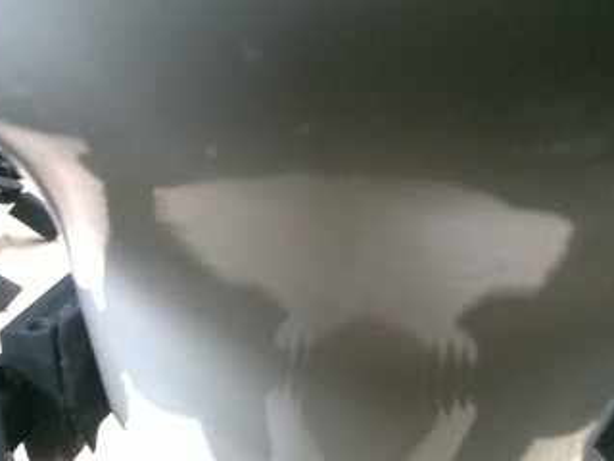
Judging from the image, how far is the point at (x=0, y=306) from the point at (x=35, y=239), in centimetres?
10.1 cm
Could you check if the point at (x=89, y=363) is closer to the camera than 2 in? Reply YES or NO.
NO
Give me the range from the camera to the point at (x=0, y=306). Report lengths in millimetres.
248 mm
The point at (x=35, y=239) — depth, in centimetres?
33.4 cm
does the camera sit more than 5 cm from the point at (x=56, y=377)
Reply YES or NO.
YES
